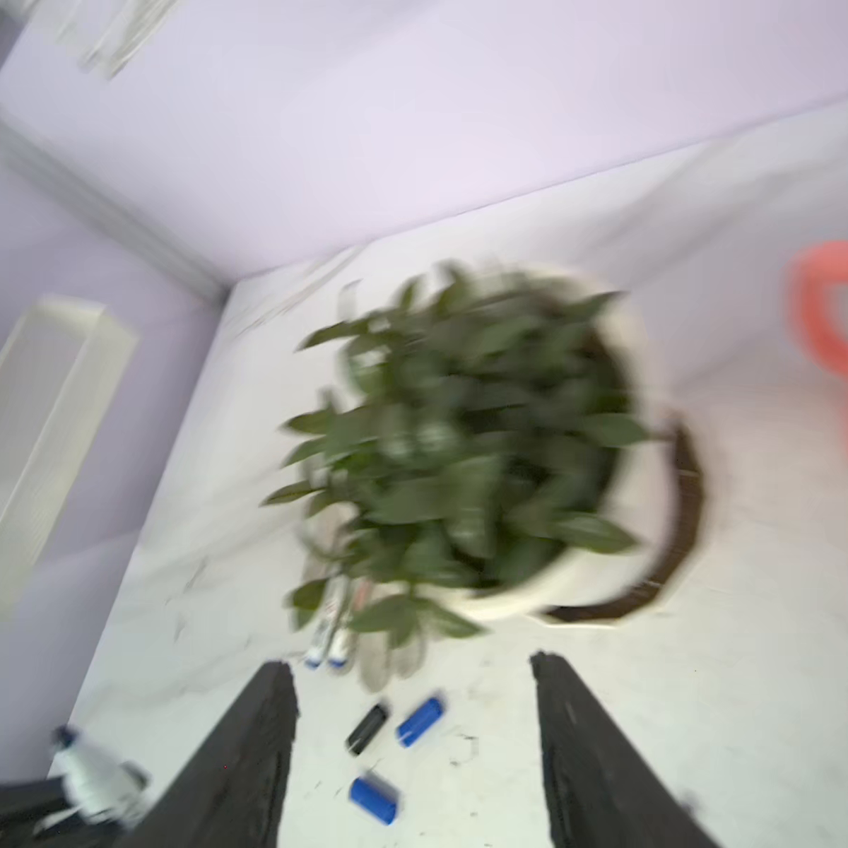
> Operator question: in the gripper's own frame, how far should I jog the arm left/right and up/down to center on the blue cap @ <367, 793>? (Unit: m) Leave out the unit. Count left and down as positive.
(0.026, 0.281)
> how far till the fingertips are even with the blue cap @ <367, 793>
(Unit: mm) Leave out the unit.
121
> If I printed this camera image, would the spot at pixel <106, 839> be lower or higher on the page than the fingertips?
lower
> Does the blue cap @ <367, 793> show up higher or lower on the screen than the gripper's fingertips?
lower
